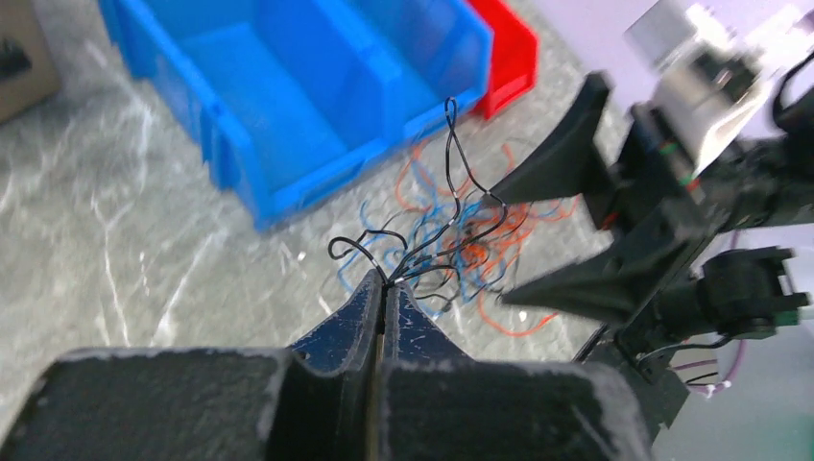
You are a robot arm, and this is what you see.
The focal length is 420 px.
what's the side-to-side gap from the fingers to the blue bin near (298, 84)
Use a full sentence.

The off-center distance of the blue bin near (298, 84) from the gripper centerline is 11.4 cm left.

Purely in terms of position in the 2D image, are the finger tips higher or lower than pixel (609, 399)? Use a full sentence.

The finger tips are higher in the 2D image.

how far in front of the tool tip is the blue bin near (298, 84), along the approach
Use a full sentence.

Along the gripper's pointing direction, the blue bin near (298, 84) lies ahead of the fingertips by 32.6 cm.

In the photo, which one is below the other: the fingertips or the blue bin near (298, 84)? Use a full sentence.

The fingertips appear below the blue bin near (298, 84) in the photo.

